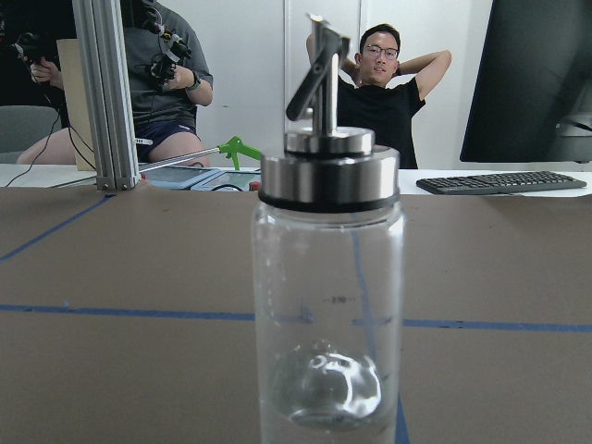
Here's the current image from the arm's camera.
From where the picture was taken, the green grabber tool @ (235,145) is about 1268 millimetres away.
